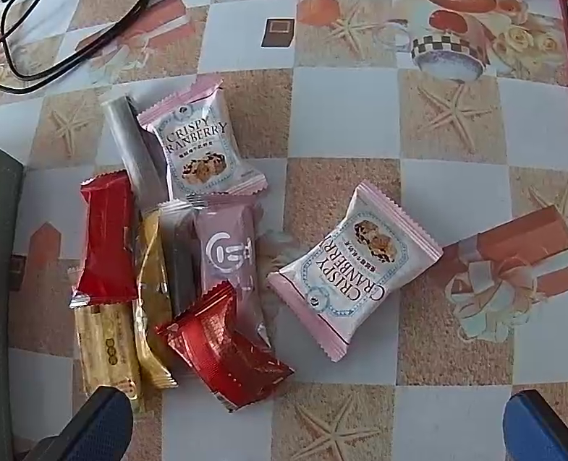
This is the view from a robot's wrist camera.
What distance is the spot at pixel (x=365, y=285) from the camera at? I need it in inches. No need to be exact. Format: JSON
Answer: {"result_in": 9}
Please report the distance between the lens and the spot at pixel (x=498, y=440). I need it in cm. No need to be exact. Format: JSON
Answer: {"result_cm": 20}
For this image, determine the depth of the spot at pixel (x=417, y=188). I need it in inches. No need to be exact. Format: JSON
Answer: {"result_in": 10}
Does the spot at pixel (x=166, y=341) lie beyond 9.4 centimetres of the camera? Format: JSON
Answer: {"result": true}
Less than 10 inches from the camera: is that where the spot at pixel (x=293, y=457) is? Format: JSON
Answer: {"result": true}
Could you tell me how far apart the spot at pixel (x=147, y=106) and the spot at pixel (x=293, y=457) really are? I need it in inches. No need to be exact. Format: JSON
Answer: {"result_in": 9}
